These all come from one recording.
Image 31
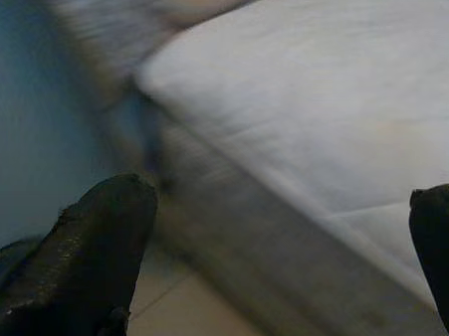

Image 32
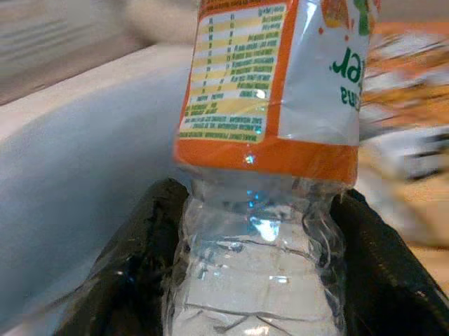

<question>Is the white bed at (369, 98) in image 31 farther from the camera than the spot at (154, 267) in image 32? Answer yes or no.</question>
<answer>Yes.</answer>
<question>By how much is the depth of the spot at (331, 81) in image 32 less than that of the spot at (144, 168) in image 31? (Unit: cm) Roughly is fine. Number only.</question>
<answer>75</answer>
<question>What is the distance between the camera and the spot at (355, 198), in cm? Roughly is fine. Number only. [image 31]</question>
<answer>40</answer>
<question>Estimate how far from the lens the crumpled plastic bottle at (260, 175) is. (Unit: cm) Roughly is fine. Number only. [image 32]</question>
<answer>6</answer>
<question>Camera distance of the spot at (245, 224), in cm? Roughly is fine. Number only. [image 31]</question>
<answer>57</answer>
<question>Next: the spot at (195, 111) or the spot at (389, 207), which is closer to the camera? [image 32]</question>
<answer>spot at (195, 111)</answer>
